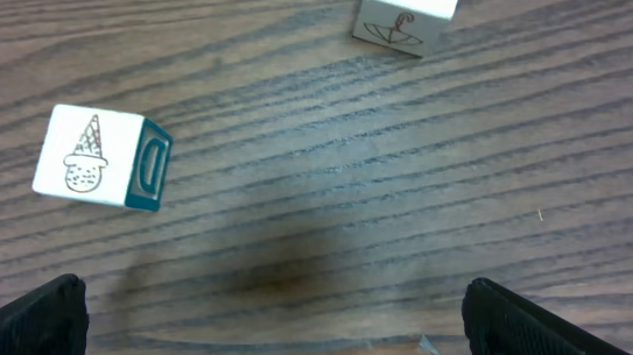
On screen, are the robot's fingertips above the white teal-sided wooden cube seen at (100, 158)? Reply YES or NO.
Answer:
NO
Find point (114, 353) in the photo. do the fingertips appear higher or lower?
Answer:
higher
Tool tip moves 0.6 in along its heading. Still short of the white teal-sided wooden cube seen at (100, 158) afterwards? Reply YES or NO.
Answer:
YES
